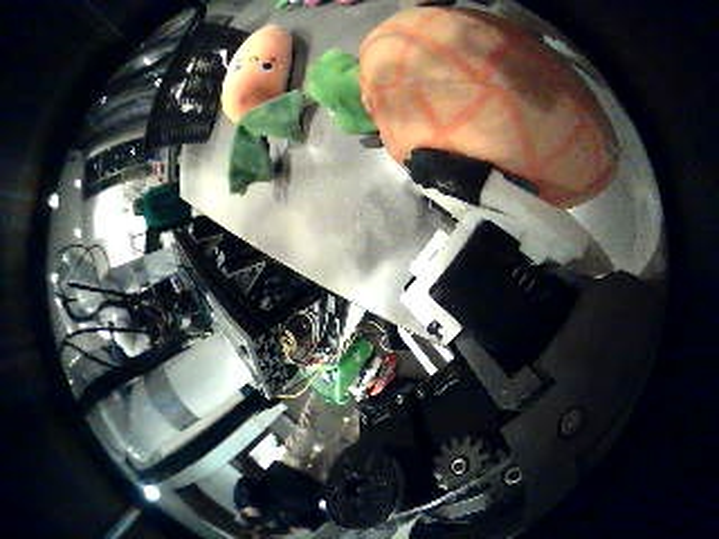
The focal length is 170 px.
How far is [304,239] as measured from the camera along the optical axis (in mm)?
157

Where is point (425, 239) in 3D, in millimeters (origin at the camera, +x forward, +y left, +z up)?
(106, -45, 17)

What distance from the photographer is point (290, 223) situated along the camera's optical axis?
15.9 centimetres

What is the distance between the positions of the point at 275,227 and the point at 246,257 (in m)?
0.20

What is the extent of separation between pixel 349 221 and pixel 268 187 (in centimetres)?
10.7

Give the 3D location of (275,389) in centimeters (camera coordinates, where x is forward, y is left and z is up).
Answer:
(25.8, 15.9, -24.1)

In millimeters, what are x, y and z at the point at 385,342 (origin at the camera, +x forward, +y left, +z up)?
(1033, -180, -505)

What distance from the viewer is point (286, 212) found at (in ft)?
0.52

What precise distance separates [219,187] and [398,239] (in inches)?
11.99

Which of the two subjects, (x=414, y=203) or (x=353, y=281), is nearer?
(x=414, y=203)

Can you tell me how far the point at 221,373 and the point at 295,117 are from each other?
31.4 cm

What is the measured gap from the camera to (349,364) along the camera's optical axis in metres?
0.90

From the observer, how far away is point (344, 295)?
0.509 feet

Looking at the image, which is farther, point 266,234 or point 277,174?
point 266,234

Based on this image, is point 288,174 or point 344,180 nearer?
point 344,180

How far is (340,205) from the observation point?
127 mm

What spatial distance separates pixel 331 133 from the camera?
110 mm

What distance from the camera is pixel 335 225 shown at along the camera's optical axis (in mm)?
135

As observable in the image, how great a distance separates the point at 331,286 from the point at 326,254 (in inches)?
1.23

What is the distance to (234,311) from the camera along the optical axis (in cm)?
20.7

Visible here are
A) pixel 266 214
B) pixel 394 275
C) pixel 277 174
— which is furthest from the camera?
pixel 266 214

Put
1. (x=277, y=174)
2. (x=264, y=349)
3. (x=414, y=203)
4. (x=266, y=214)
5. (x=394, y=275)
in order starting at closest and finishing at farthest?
(x=414, y=203)
(x=394, y=275)
(x=277, y=174)
(x=266, y=214)
(x=264, y=349)

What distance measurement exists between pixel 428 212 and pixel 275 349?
0.856 ft
